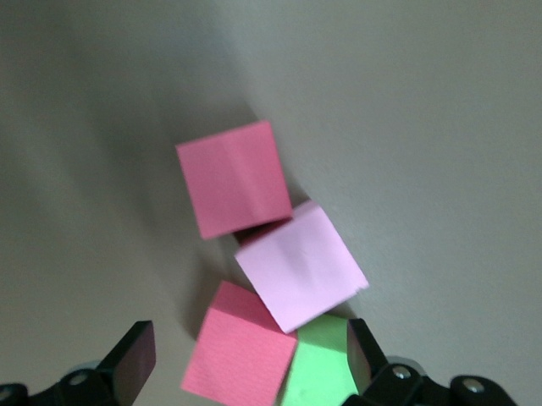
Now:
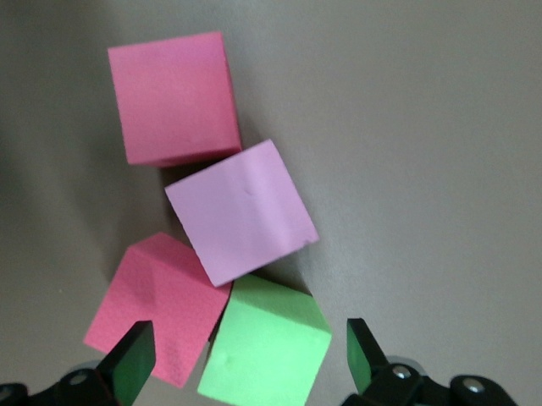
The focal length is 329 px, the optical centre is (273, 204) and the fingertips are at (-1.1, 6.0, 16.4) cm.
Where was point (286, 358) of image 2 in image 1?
[350, 386]
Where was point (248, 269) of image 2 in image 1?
[311, 315]
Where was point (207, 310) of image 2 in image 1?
[280, 353]
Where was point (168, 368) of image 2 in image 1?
[252, 403]
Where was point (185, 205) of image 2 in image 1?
[253, 268]
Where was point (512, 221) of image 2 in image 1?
[537, 239]
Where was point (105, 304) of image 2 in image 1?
[195, 356]
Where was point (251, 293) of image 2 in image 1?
[313, 332]
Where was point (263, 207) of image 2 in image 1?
[318, 263]
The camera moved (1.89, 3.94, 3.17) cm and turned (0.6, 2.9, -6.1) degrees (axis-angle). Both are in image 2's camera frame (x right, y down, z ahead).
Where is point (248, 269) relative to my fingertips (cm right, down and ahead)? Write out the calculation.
Match in image 1: (311, 315)
Lens distortion: small
Without the rotation = (311, 315) rotated by (-0.6, -2.9, 6.1) degrees = (282, 321)
Disparity in y = 321 - 269 = 52 px
Pixels from centre = 321 - 204 = 117 px
Depth = (focal length * move down - pixels from centre * move ahead) / disparity = (329 * 3.94 - 117 * 3.17) / 52 = (1296.26 - 370.89) / 52 = 925.37 / 52 = 17.8 cm
Right of the camera = (x - centre x) * depth / focal length = (248 - 273) * 17.8 / 329 = -1.4 cm
Down from the camera = (y - centre y) * depth / focal length = (269 - 204) * 17.8 / 329 = 3.5 cm
Offset = (right, down, depth) - fingertips = (-1.4, 3.5, 17.8) - (-1.1, 6.0, 16.4) = (-0.3, -2.5, 1.4) cm
Between the fingers? no
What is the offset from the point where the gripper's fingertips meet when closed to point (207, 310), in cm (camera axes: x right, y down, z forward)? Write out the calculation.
Match in image 1: (280, 353)
Lens distortion: small
Without the rotation = (280, 353) rotated by (-0.6, -2.9, 6.1) degrees = (247, 356)
Disparity in y = 356 - 310 = 46 px
Pixels from centre = 356 - 204 = 152 px
Depth = (focal length * move down - pixels from centre * move ahead) / disparity = (329 * 3.94 - 152 * 3.17) / 46 = (1296.26 - 481.84) / 46 = 814.42 / 46 = 17.7 cm
Right of the camera = (x - centre x) * depth / focal length = (207 - 273) * 17.7 / 329 = -3.6 cm
Down from the camera = (y - centre y) * depth / focal length = (310 - 204) * 17.7 / 329 = 5.7 cm
Offset = (right, down, depth) - fingertips = (-3.6, 5.7, 17.7) - (-1.1, 6.0, 16.4) = (-2.5, -0.3, 1.3) cm
Between the fingers? maybe
